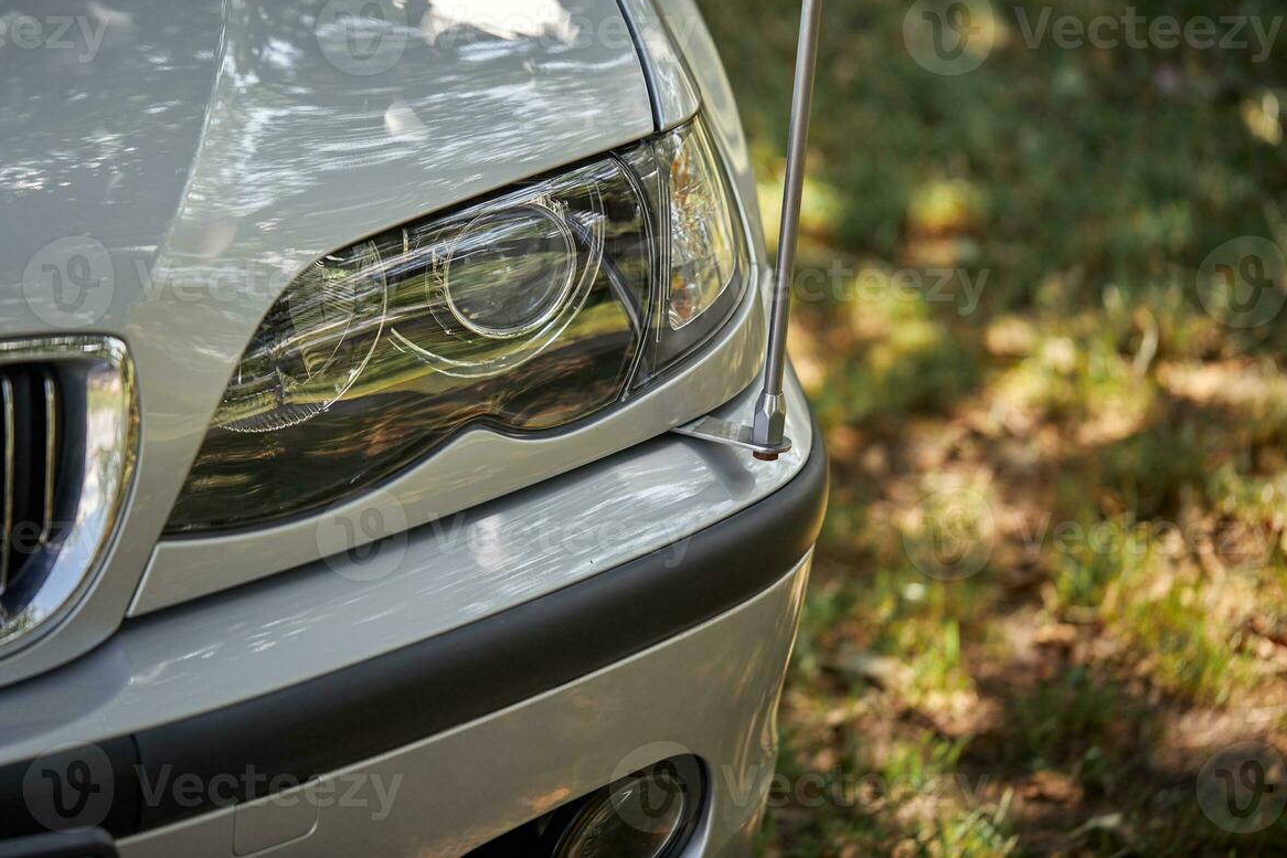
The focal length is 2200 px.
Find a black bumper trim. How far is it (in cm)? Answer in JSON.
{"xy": [493, 653], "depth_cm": 143.4}
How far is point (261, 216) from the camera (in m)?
1.40
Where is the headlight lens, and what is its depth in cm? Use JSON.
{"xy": [472, 327], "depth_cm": 148.9}
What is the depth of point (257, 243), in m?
1.40
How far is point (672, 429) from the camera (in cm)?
155.7
